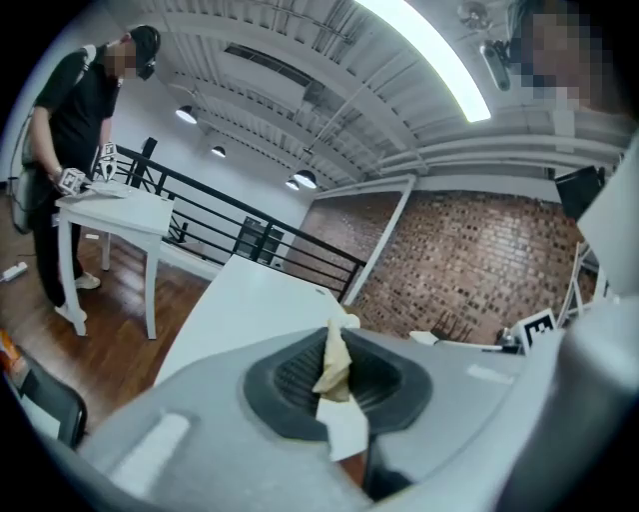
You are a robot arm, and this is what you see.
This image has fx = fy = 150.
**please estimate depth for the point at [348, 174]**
Roughly 3.346m from the viewpoint.

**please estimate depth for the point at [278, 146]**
Roughly 4.039m from the viewpoint.

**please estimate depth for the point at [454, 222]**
Roughly 1.389m from the viewpoint.

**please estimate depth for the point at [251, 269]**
Roughly 0.650m from the viewpoint.

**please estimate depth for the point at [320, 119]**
Roughly 1.911m from the viewpoint.

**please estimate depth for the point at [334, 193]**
Roughly 4.660m from the viewpoint.

